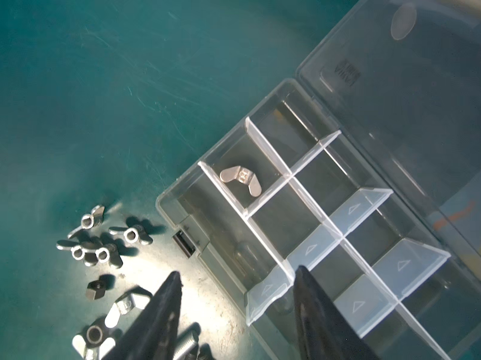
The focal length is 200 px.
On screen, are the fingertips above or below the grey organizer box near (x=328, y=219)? Below.
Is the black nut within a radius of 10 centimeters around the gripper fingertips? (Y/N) N.
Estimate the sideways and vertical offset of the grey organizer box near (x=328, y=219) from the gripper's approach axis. 9.8 centimeters right, 4.0 centimeters down.
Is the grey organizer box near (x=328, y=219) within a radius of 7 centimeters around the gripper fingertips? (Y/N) N.
